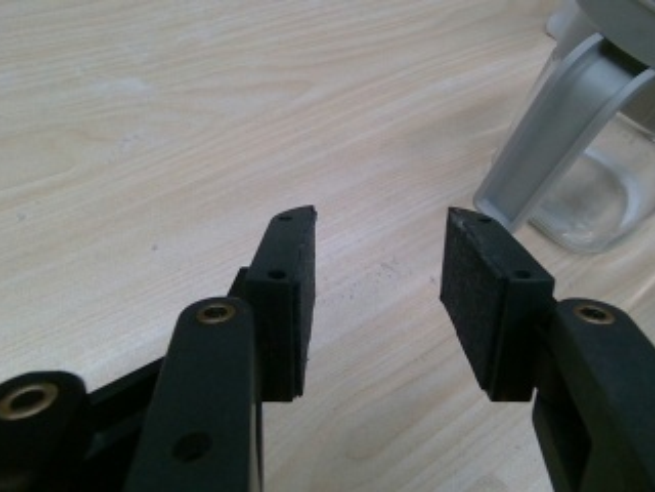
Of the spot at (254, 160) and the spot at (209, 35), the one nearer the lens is the spot at (254, 160).
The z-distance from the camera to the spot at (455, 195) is 214 millimetres.
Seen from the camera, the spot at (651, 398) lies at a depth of 55 millimetres.
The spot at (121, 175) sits 197 millimetres from the camera.
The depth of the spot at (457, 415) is 154 millimetres.
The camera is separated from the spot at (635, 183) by 162 millimetres.
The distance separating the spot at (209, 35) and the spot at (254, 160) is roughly 103 millimetres.
